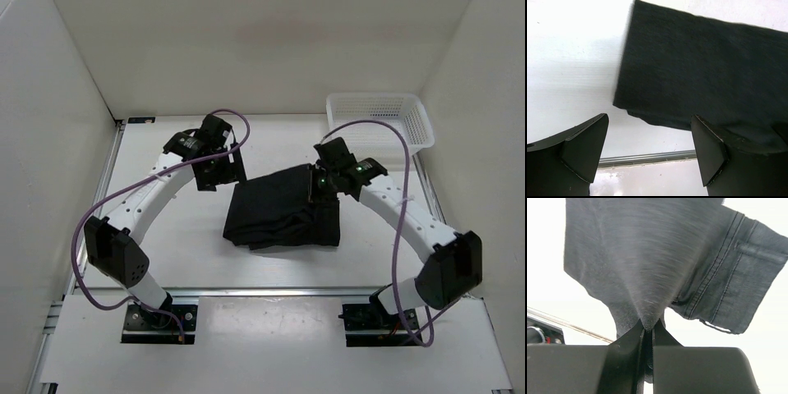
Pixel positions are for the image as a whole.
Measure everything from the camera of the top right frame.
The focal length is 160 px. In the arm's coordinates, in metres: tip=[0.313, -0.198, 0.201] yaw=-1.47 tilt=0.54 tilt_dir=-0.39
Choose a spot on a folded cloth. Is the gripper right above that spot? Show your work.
Folded cloth: at (702, 78)
Going straight down, the gripper lands at: (626, 72)
Error right in the image ≈ 0.151 m
Error up in the image ≈ -0.016 m
Image right, in the arm's axes = (cos(yaw), sin(yaw)) = (cos(-1.47), sin(-1.47)) = (0.101, -0.995)
Image up, in the arm's axes = (-sin(yaw), cos(yaw)) = (0.995, 0.101)
Move = error right · image right + error up · image up = 0.151 · (0.101, -0.995) + (-0.016) · (0.995, 0.101) = (-0.001, -0.152) m
Goal = tip + move = (0.313, -0.198) + (-0.001, -0.152) = (0.312, -0.350) m
Distance to move = √((-0.001)² + (-0.152)²) = 0.152 m
Lined up (within 0.02 m)? 0.152 ≥ 0.02, so no
